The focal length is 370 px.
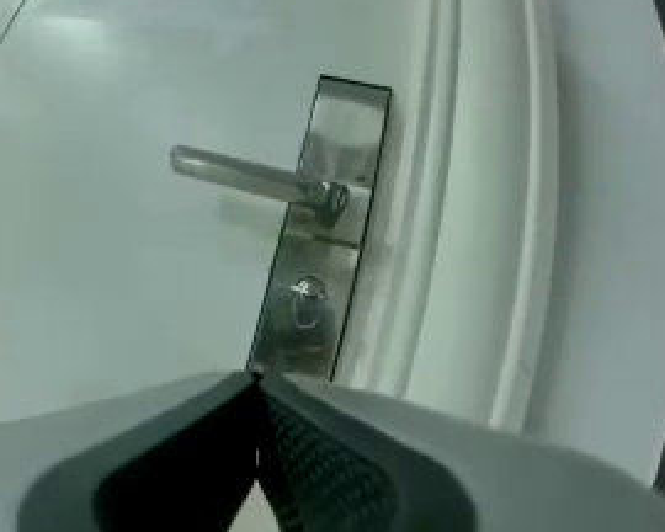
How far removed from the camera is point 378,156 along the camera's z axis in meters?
0.312

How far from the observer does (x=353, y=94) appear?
0.317 metres

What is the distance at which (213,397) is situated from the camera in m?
0.099

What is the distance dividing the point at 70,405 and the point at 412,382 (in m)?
0.294

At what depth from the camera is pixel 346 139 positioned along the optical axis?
31.3cm

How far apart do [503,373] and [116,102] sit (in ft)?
1.353

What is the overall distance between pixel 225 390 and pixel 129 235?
0.846ft

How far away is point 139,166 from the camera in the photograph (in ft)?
1.007

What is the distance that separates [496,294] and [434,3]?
26.8cm

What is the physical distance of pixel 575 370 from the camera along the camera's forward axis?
284 millimetres

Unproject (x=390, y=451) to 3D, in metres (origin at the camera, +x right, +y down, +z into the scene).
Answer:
(0.012, 0.038, 0.076)

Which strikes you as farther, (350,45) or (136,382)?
(350,45)

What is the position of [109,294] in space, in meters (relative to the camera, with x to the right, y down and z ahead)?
(-0.195, 0.033, 0.299)

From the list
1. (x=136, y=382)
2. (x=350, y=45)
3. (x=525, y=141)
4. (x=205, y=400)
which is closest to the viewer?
(x=205, y=400)

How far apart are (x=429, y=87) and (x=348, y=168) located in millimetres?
99

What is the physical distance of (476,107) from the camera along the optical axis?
11.17 inches

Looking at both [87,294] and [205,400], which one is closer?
[205,400]

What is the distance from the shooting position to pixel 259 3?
1.059ft

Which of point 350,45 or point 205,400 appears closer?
point 205,400

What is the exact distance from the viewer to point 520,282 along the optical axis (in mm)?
265

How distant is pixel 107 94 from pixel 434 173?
12.92 inches

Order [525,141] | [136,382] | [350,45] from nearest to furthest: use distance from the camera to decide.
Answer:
[525,141]
[136,382]
[350,45]

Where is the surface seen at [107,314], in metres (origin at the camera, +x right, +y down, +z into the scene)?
(-0.196, 0.051, 0.298)
